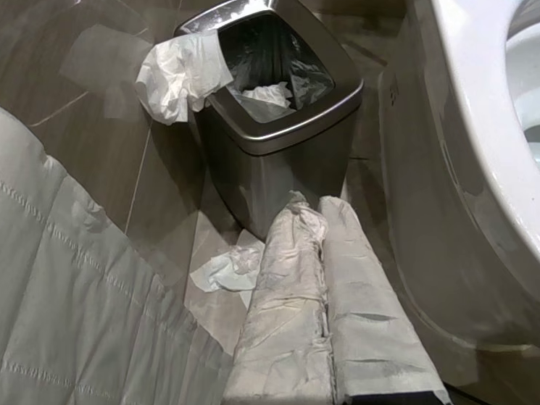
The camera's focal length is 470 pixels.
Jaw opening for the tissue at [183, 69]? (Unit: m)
around 0.106 meters
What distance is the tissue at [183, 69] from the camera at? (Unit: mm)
around 553 millimeters
